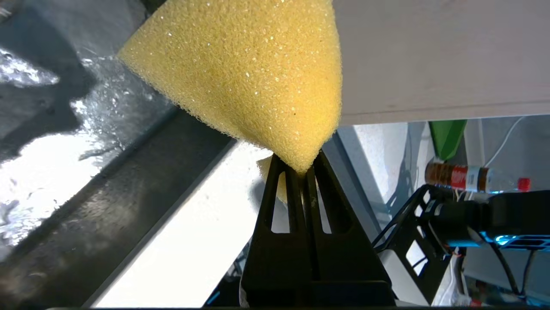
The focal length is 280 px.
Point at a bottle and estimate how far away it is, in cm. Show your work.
Pixel: (465, 178)
Edge pixels: (476, 191), (478, 166)
Size in pixels = √((478 - 476)² + (191 - 166)²) = 25 px
Actual size ≈ 6.0 cm
Distance = focal length × actual size / size in pixels = 280 × 6.0 / 25 = 67.2 cm
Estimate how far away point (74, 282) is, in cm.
38.3
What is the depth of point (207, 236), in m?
0.294
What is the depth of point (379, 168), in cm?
57.2
